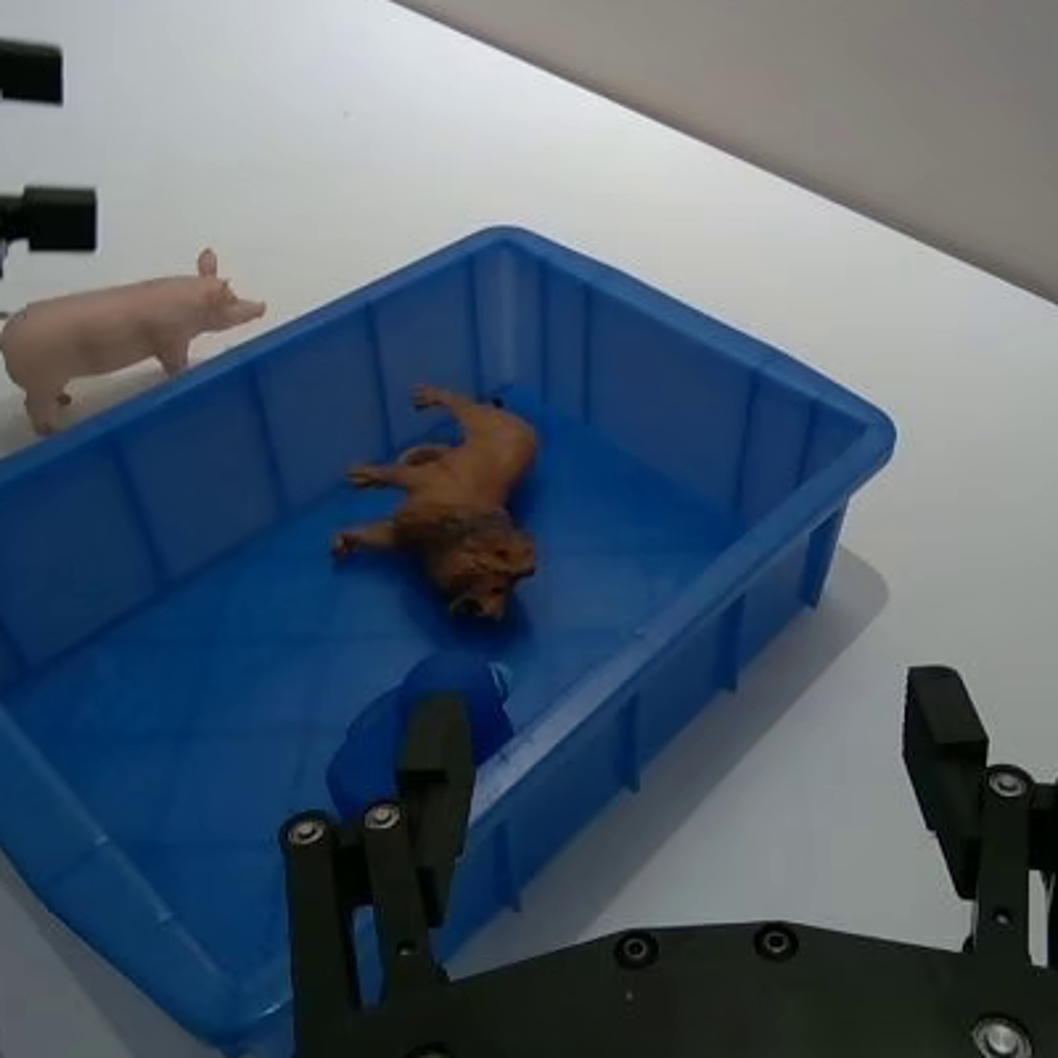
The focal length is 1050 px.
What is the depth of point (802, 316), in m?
0.495
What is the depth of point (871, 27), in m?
0.532
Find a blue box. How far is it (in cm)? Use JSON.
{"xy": [112, 625], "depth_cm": 32.2}
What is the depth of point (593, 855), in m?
0.284
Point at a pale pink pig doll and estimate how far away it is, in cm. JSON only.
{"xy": [107, 329], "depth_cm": 38.1}
